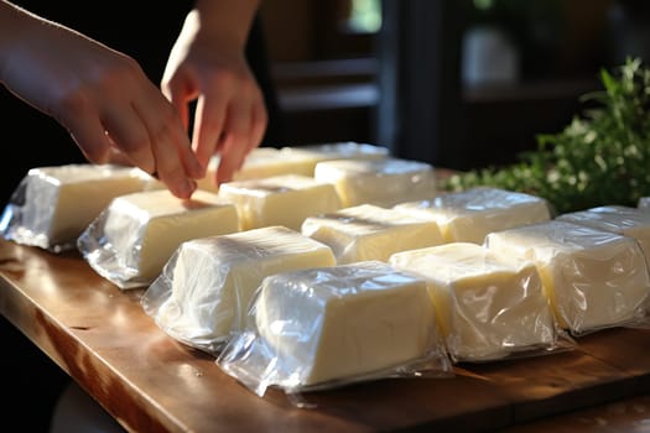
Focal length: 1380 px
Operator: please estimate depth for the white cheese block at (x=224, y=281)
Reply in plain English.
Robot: Estimated at 74.9 centimetres.
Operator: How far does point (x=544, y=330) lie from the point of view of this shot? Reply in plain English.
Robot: Point (x=544, y=330) sits about 73.7 centimetres away.
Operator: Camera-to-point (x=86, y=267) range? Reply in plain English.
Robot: I'd say 88.6 centimetres.
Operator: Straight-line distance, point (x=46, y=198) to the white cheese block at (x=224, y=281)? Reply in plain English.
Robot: 24.9 centimetres
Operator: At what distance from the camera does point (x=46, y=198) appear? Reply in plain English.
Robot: Depth: 95.1 centimetres.
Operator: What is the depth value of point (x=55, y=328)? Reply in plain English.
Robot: 77.8 centimetres or so.
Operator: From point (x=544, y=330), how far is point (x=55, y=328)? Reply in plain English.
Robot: About 27.2 centimetres.
